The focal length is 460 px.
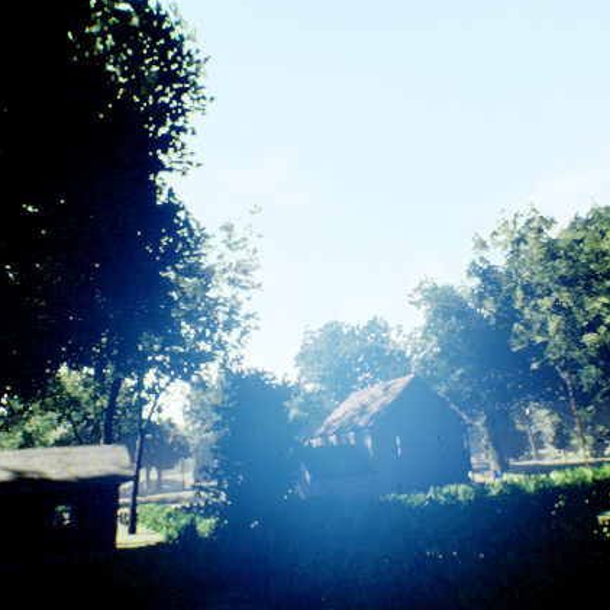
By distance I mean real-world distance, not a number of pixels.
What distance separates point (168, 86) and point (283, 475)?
14.9 m

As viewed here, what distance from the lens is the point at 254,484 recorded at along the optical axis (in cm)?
1667

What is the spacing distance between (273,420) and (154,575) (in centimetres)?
778

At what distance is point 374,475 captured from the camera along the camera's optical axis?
36964 millimetres

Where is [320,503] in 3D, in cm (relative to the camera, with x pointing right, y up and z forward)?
(65, -763, 1774)

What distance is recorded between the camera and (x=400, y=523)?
11824 mm

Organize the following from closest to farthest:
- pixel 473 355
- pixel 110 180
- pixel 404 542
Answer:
pixel 404 542 → pixel 110 180 → pixel 473 355

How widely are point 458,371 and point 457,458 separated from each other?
37.3 m

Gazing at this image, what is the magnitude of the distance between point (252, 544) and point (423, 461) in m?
23.2

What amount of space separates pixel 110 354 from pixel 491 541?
64.0ft

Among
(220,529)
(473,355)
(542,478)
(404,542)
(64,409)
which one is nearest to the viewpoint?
(404,542)

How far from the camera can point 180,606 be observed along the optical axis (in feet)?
55.9

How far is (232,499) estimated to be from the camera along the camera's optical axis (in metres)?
16.2

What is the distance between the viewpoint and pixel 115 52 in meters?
15.2

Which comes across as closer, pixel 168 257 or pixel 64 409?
pixel 168 257

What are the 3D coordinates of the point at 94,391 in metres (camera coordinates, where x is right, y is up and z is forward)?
(-16.70, -7.01, 38.75)

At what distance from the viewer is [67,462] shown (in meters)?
27.8

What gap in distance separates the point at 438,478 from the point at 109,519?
26.1 meters

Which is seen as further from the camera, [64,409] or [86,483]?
[64,409]

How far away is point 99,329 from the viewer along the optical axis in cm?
2803

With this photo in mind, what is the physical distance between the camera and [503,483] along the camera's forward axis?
26881 mm

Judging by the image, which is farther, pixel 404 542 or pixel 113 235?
pixel 113 235

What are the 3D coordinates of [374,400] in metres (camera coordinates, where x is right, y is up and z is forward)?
(6.55, -8.93, 42.67)
